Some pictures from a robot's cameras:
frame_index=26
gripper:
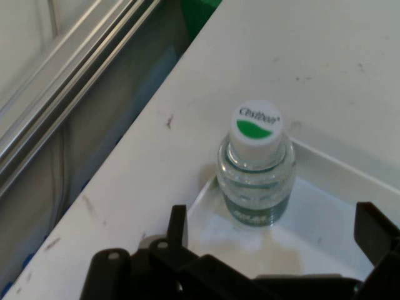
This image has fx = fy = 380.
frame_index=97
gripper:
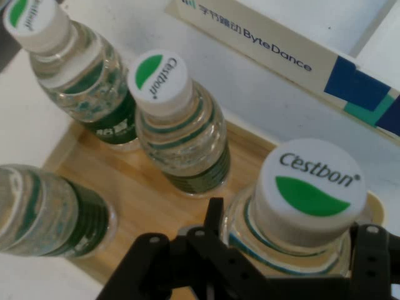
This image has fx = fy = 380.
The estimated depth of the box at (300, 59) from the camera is 33.8 cm.
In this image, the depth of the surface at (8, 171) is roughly 22.3 cm.
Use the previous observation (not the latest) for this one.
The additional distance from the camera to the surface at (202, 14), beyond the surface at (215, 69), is 22.6 cm.
